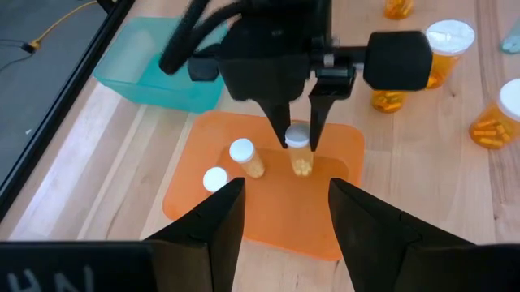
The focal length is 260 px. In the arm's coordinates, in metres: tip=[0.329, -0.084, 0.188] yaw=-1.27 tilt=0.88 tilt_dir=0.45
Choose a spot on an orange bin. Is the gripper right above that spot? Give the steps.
Orange bin: at (268, 186)
Going straight down, the gripper lands at: (305, 257)
Gap right in the picture ≈ -0.038 m
Gap up in the picture ≈ 0.082 m
Picture right, in the arm's axes = (cos(yaw), sin(yaw)) = (cos(-1.27), sin(-1.27)) = (0.296, -0.955)
Picture up, in the arm's axes = (-sin(yaw), cos(yaw)) = (0.955, 0.296)
Move = gap right × picture right + gap up × picture up = -0.038 × (0.296, -0.955) + 0.082 × (0.955, 0.296) = (0.067, 0.061) m
Goal = tip + move = (0.329, -0.084) + (0.067, 0.061) = (0.396, -0.023) m
Distance to move = √(0.067² + 0.061²) = 0.091 m
Lined up (within 0.02 m)? 0.091 ≥ 0.02, so no
